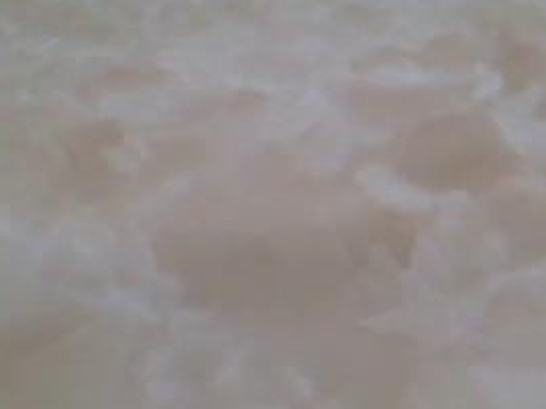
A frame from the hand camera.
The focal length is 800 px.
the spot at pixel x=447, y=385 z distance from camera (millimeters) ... 190
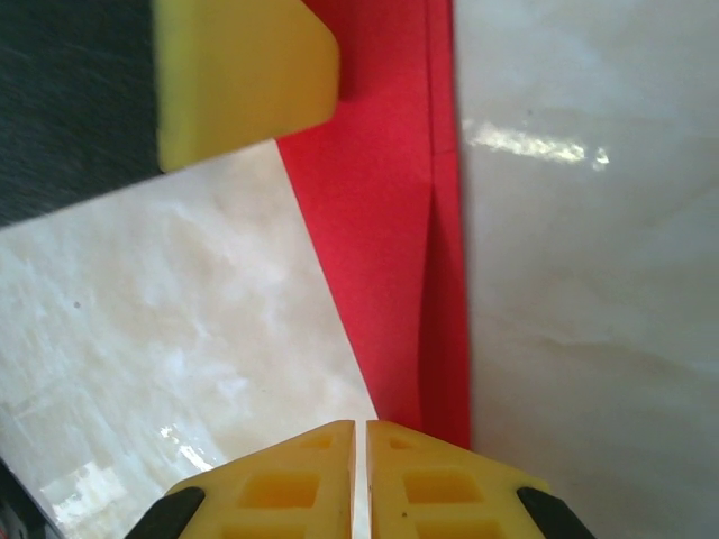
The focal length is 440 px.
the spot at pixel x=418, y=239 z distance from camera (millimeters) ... 85
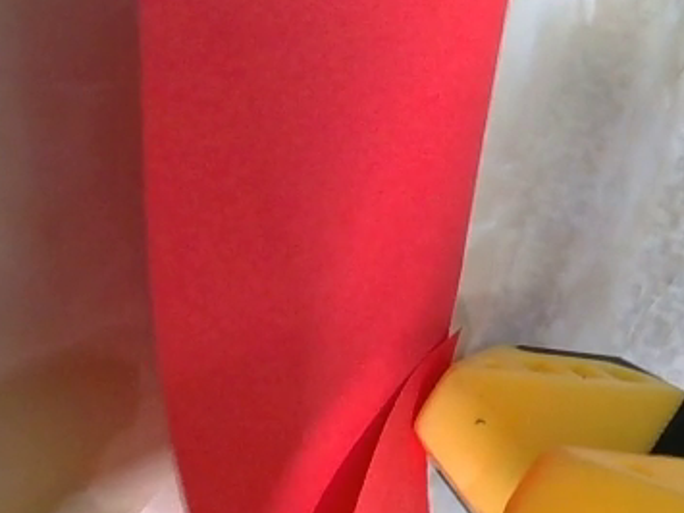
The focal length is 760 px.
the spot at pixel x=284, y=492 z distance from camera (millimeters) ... 93
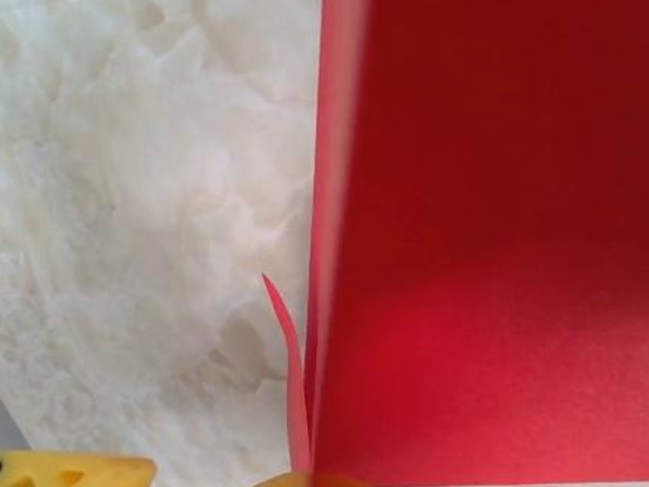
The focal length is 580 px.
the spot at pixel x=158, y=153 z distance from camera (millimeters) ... 177
